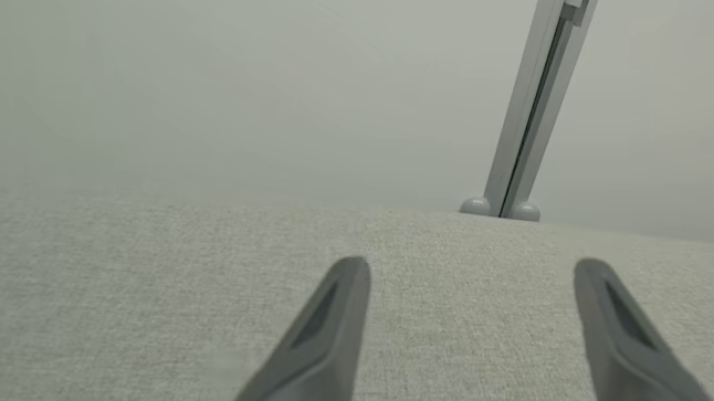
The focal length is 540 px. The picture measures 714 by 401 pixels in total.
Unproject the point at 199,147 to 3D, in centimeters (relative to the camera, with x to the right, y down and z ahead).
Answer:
(-16.9, -5.8, 66.2)

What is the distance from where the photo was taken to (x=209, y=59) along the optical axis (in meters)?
0.62

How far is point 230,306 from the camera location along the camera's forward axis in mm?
257

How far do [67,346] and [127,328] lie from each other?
21mm

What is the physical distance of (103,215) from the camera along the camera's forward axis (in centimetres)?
32.4

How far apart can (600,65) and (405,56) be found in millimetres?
231

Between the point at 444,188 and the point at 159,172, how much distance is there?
325 millimetres

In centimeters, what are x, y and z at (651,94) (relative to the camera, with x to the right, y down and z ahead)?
(36.0, -13.6, 61.7)

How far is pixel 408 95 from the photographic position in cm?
62.6

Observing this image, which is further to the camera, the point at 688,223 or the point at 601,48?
the point at 688,223

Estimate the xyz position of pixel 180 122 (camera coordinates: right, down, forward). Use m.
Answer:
(-0.184, -0.084, 0.650)

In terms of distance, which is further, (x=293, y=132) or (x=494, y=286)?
(x=293, y=132)

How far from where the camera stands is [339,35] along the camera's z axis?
0.60m

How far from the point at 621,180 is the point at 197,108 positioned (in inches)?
20.57

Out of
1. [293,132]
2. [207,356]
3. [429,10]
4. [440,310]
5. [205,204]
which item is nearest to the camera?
[207,356]

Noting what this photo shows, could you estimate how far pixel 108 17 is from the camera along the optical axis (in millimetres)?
601

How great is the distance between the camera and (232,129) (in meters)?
0.65

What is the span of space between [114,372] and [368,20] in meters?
0.46

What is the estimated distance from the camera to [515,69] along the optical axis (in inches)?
23.88

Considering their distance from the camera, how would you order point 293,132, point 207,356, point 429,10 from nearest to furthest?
point 207,356, point 429,10, point 293,132

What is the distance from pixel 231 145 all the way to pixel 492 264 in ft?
1.38

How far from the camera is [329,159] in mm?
664

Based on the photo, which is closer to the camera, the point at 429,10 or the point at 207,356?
the point at 207,356
